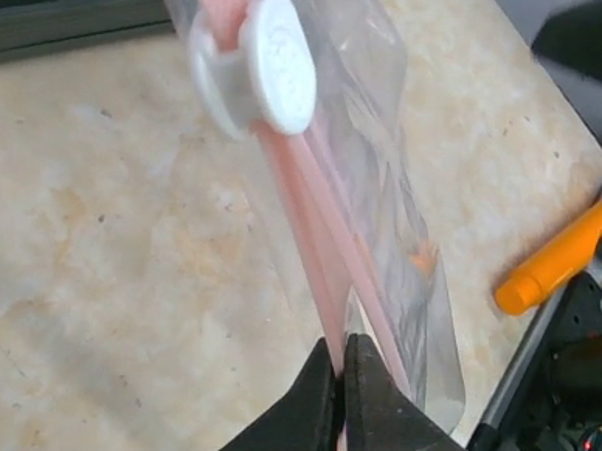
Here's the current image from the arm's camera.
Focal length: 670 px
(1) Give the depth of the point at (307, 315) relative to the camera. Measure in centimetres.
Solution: ~40 cm
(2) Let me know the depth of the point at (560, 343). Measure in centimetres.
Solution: ~48 cm
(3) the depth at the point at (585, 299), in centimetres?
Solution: ~52 cm
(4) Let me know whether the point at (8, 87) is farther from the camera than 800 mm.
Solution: no
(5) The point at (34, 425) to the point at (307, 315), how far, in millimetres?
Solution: ~162 mm
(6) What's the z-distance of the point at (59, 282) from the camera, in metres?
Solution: ~0.33 m
